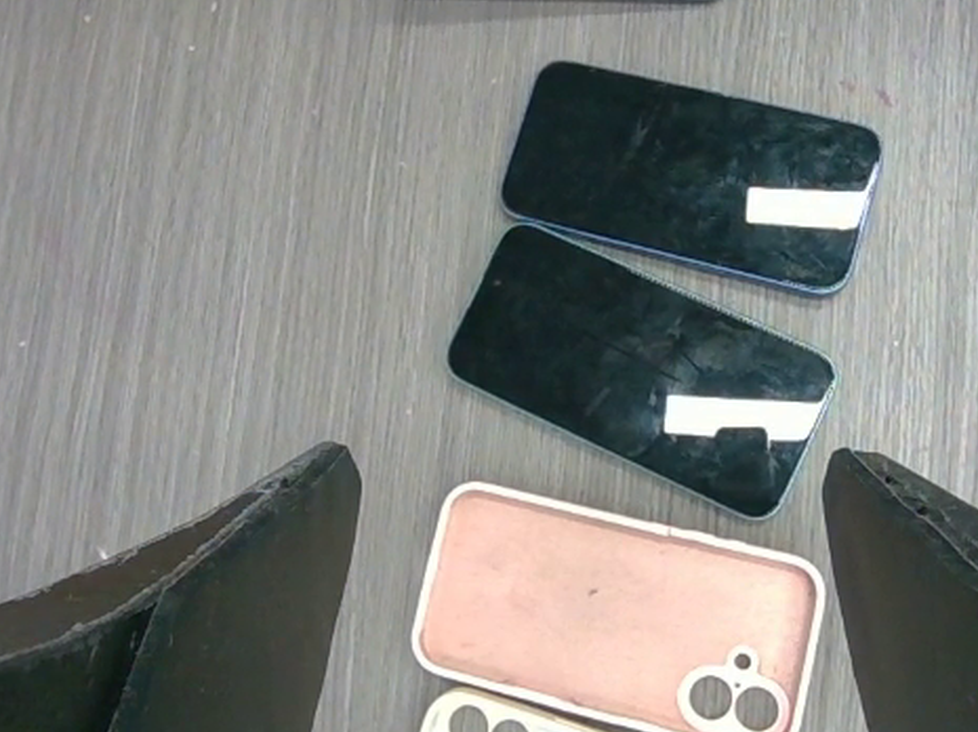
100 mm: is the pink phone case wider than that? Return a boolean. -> false
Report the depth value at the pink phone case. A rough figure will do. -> ~352 mm
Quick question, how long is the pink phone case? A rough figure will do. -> ~154 mm
